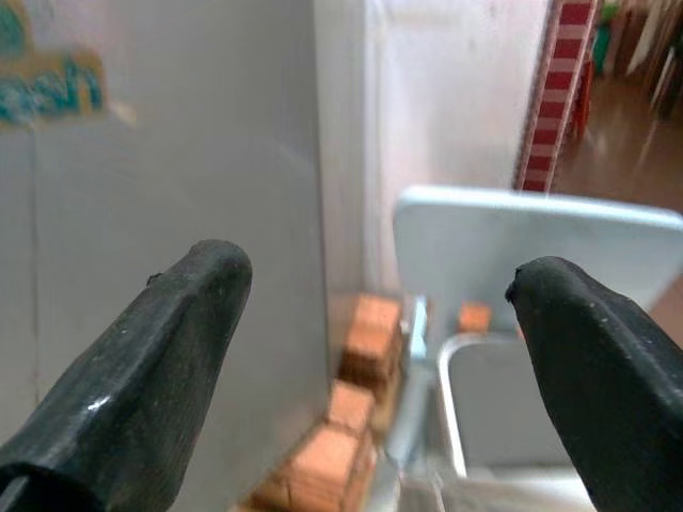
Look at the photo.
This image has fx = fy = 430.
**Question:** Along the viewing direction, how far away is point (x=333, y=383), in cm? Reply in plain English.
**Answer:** The depth of point (x=333, y=383) is 80.8 centimeters.

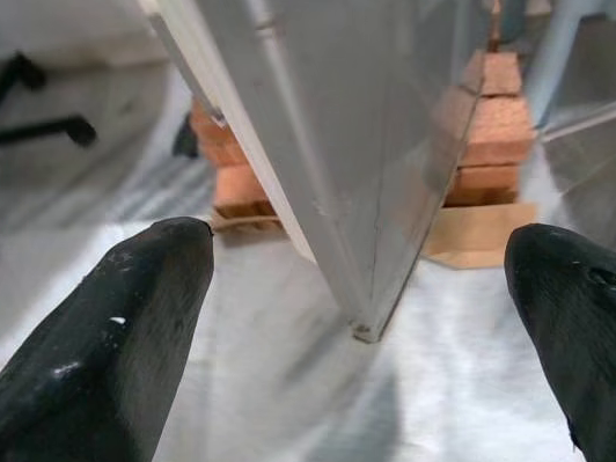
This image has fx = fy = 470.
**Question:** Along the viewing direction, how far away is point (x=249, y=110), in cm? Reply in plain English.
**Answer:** The depth of point (x=249, y=110) is 24.2 centimeters.

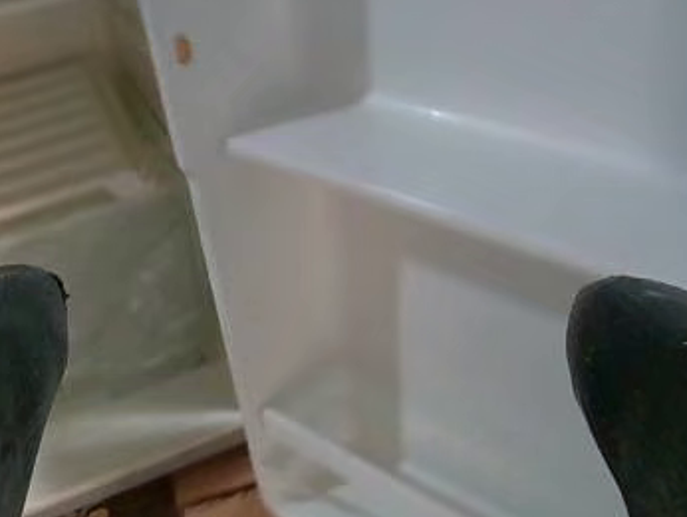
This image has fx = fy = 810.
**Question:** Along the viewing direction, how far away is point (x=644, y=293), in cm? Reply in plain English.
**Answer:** The depth of point (x=644, y=293) is 9.4 centimeters.

